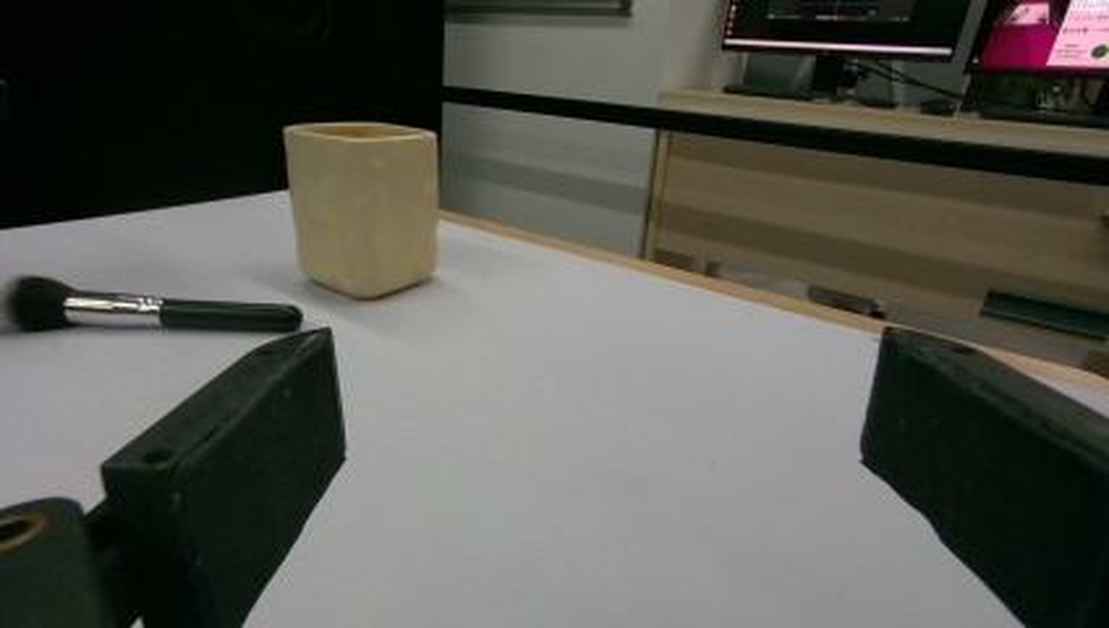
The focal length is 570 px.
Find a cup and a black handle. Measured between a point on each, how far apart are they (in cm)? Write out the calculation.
Cup: at (364, 163), depth: about 35.8 cm
Black handle: at (181, 315), depth: about 33.4 cm
Difference across the image: about 13.9 cm
Depth difference = 35.8 - 33.4 = 2.4 cm
Distance = sqrt(difference across the image^2 + depth difference^2) = sqrt(13.9^2 + 2.4^2) = 14.1 cm
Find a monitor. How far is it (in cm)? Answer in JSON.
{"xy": [838, 30], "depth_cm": 156.8}
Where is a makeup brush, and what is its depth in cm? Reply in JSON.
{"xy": [43, 307], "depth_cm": 32.1}
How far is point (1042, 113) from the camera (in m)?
1.245
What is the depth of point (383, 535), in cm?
20.6
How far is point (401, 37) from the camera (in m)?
1.377
